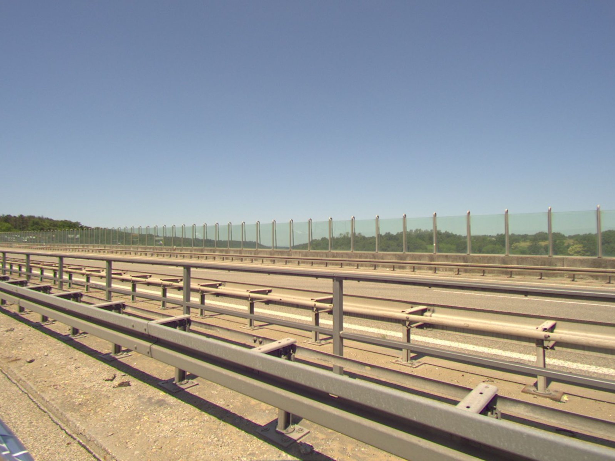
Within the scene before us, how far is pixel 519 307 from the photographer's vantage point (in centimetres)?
992

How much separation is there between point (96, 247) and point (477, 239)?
53.1 meters

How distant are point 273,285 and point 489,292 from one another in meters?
7.76

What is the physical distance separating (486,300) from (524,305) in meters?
1.05

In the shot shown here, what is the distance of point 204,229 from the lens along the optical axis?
3911 centimetres

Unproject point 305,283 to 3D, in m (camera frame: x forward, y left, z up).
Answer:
(15.86, 0.11, -2.13)

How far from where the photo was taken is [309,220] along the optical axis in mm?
30212

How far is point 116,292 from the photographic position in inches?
412

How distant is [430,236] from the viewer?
954 inches

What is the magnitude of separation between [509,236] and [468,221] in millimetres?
2294

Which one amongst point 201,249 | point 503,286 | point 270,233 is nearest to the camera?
point 503,286

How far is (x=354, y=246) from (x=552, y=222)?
474 inches

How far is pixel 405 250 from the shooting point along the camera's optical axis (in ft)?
82.4

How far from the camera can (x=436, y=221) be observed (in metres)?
24.1

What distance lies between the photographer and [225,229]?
120ft

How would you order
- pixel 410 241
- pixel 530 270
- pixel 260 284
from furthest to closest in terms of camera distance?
1. pixel 410 241
2. pixel 530 270
3. pixel 260 284

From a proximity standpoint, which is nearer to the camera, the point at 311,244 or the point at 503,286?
the point at 503,286

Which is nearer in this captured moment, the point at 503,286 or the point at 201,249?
the point at 503,286

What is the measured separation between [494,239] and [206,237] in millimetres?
27150

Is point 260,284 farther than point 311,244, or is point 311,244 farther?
point 311,244

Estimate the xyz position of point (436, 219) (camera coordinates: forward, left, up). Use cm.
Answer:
(2405, -796, 63)

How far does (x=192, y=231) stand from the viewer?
4024 centimetres

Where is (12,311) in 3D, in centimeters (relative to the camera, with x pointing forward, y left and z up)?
(716, 566, -151)
